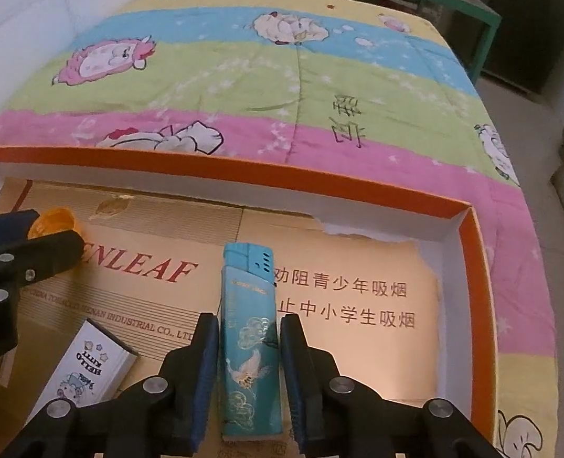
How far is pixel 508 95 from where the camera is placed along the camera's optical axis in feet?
4.599

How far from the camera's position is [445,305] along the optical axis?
0.141 metres

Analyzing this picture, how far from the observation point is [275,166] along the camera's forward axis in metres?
0.142

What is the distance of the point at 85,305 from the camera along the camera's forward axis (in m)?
0.126

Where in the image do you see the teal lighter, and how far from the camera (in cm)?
(250,347), 11.4 cm

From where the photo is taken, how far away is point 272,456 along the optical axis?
10.1 centimetres

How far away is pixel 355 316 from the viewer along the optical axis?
0.137m

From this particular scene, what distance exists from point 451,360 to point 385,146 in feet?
0.463

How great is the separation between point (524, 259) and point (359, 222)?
123 millimetres

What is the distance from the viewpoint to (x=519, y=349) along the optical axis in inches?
5.27

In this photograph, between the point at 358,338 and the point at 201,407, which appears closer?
the point at 201,407

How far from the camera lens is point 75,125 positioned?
7.95 inches

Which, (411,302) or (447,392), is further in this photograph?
(411,302)

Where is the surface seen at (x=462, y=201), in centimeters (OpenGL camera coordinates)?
(8.8, 1.4, -13.9)

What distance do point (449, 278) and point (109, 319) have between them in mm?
161

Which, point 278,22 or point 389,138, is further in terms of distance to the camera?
point 278,22

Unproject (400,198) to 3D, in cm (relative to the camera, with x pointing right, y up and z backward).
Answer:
(5.5, 1.5, -14.4)

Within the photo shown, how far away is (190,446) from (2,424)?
117 millimetres
